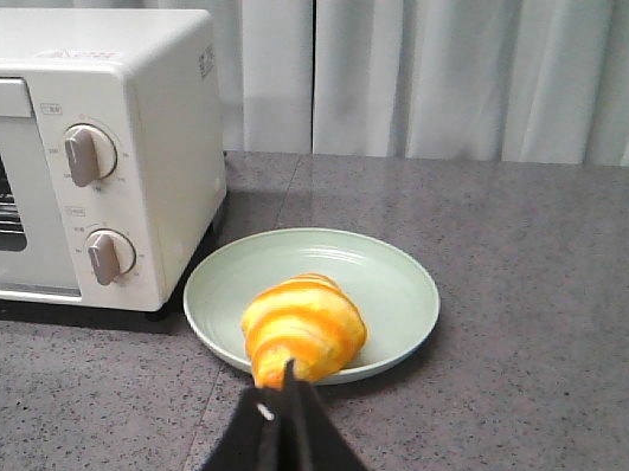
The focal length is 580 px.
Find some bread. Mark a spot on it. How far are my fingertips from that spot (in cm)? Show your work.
Where the fingertips would meet: at (282, 430), depth ≈ 11.7 cm
Bread: at (301, 320), depth ≈ 35.9 cm
Ahead = object depth − fingertip depth = 35.9 − 11.7 = 24.2 cm
Right of the fingertips ≈ 1.8 cm
Down from the fingertips ≈ -0.1 cm
Distance = √(ahead² + right² + down²) = √(24.2² + 1.8² + (-0.1)²) = 24.3 cm
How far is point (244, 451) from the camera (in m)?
0.087
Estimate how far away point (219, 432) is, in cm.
36.9
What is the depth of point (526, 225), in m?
0.590
